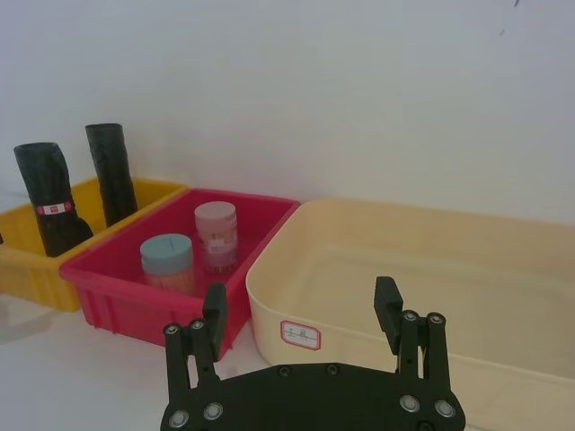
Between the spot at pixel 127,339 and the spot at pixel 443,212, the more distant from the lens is the spot at pixel 443,212.
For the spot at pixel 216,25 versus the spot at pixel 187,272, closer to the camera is the spot at pixel 187,272.
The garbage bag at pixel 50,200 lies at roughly 15.5 inches from the camera.
